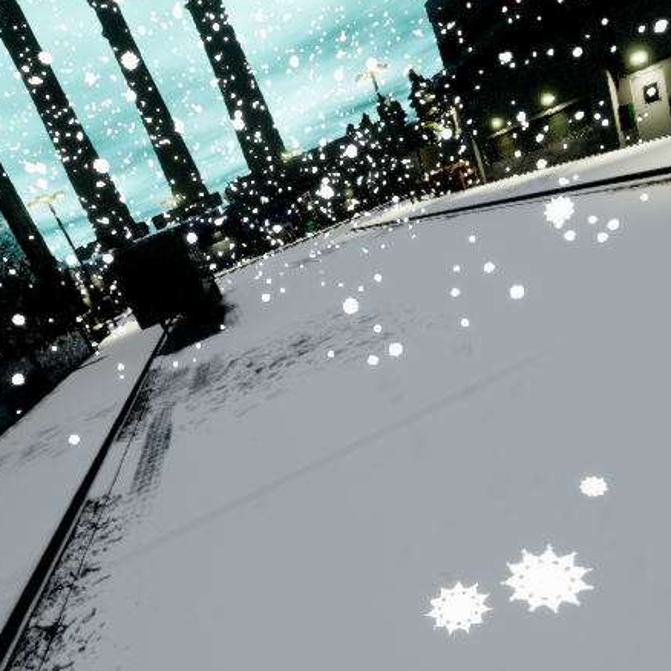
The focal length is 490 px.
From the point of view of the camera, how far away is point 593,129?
78.1 ft

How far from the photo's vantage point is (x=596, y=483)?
345 centimetres

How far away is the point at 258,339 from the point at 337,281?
5.75 metres

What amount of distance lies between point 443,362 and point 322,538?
146 inches

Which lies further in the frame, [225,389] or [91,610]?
[225,389]

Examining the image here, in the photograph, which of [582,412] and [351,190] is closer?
[582,412]

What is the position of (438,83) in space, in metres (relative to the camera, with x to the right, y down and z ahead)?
(6.17, -15.02, 31.07)

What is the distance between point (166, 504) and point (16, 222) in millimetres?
19783

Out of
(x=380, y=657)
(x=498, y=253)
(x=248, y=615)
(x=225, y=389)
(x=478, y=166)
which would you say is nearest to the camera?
(x=380, y=657)

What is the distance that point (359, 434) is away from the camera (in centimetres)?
607

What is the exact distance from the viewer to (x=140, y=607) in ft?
14.3

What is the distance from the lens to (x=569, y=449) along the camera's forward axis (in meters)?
4.29

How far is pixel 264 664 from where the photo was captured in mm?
3245

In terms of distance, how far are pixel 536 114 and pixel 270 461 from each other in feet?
86.9

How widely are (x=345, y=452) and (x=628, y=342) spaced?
3514mm

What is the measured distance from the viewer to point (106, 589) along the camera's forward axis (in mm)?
4845

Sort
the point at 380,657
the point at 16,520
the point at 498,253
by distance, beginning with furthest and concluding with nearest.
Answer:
the point at 498,253 > the point at 16,520 > the point at 380,657

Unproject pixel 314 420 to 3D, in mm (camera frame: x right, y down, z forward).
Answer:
(-308, 1256, 7028)

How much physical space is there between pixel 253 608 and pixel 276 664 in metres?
0.64

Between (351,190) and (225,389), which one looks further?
(351,190)

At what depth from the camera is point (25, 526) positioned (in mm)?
6609

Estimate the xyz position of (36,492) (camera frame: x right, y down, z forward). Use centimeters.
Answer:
(-499, 263, 783)

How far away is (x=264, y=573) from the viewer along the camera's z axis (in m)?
4.16
